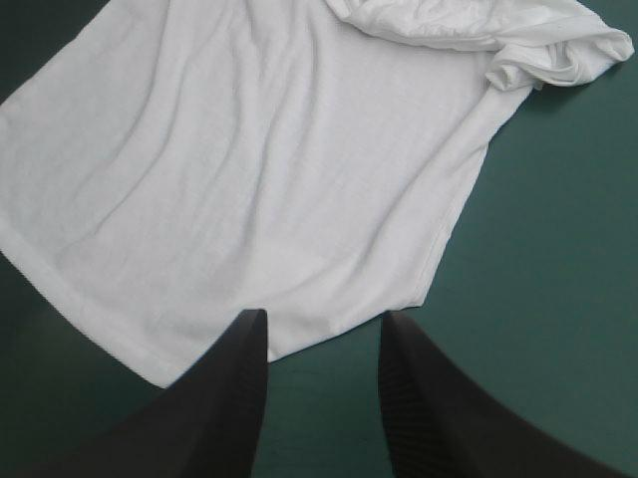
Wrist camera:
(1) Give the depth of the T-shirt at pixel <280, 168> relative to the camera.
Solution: 423 mm
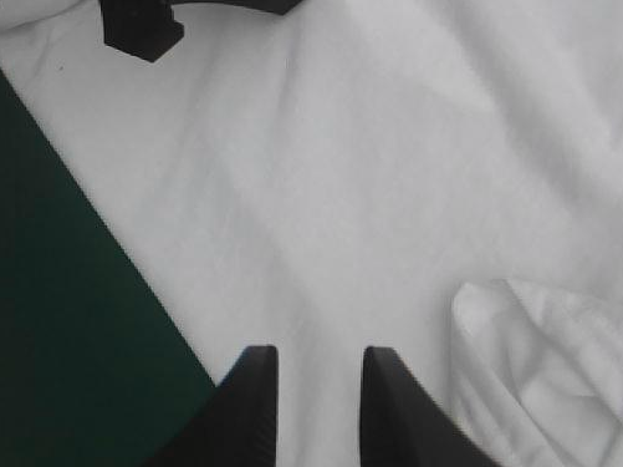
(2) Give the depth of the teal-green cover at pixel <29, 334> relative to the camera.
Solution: 340 mm
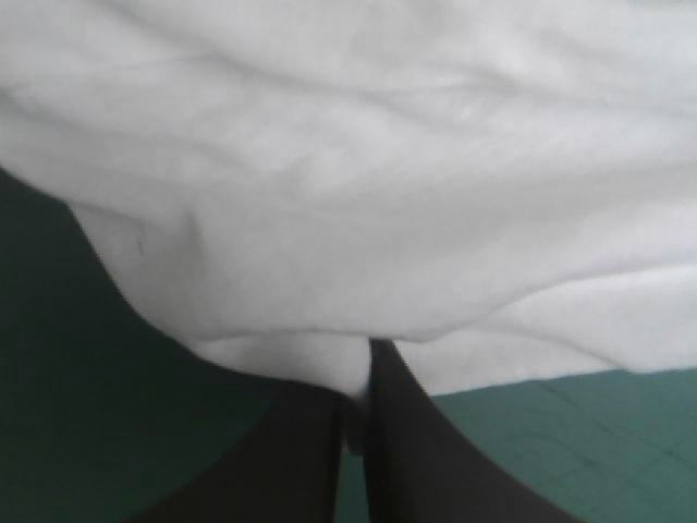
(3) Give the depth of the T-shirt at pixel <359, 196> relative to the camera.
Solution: 112 mm
